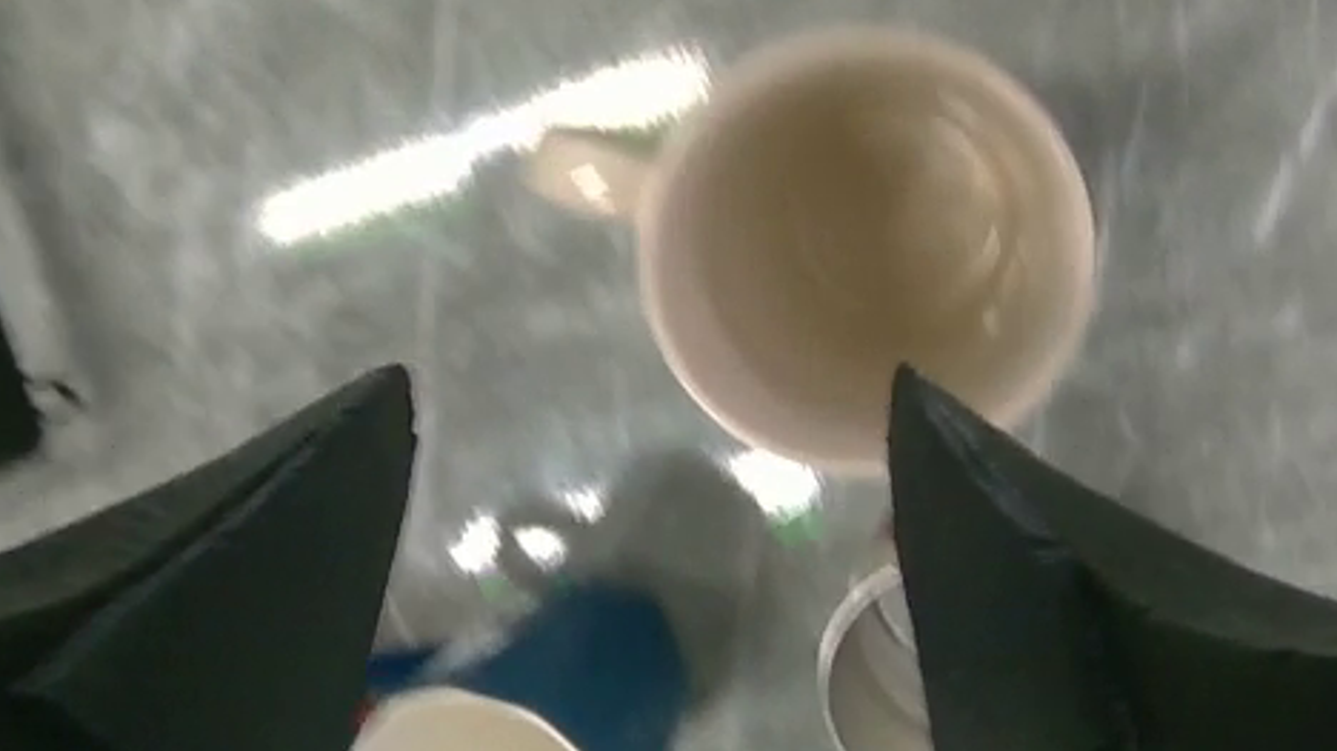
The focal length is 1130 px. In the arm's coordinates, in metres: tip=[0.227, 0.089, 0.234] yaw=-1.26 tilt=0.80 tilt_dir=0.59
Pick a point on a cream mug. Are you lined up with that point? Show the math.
Cream mug: pixel (772, 209)
Where the gripper would land if lowered straight down: (801, 287)
Offset right in the picture ≈ -0.007 m
Offset up in the picture ≈ 0.018 m
Picture right, in the arm's axes = (cos(yaw), sin(yaw)) = (cos(-1.26), sin(-1.26)) = (0.306, -0.952)
Picture up, in the arm's axes = (-sin(yaw), cos(yaw)) = (0.952, 0.306)
Move = offset right × picture right + offset up × picture up = -0.007 × (0.306, -0.952) + 0.018 × (0.952, 0.306) = (0.015, 0.012) m
Target = tip + move = (0.227, 0.089) + (0.015, 0.012) = (0.242, 0.101) m
Length of the move = √(0.015² + 0.012²) = 0.019 m
Lined up (within 0.02 m)? 0.019 < 0.02, so yes
